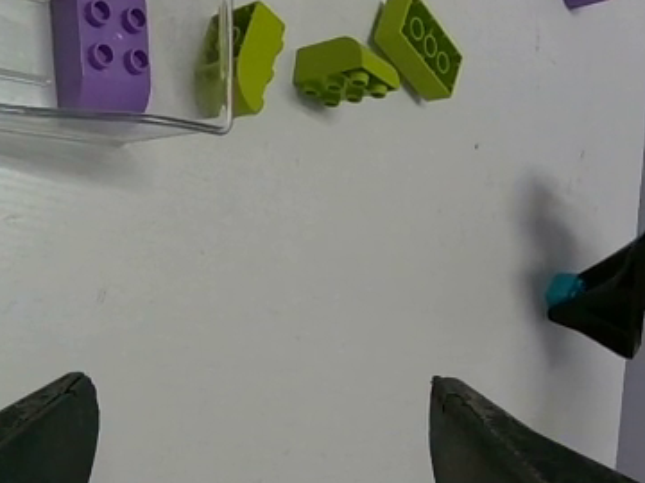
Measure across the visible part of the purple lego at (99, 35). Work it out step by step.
True span ≈ 3.7 cm
Opposite edges: (53, 37), (148, 33)
Span in pixels = √((148 − 53)² + (37 − 33)²) = 95 px
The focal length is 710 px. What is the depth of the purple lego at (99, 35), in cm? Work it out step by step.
Distance from the camera = focal length × true span ÷ span in pixels = 710 × 3.7 ÷ 95 = 27.7 cm
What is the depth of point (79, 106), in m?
0.269
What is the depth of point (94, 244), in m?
0.297
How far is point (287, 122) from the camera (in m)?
0.374
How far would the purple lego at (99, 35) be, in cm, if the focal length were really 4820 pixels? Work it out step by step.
Distance from the camera = focal length × true span ÷ span in pixels = 4820 × 3.7 ÷ 95 = 187.7 cm
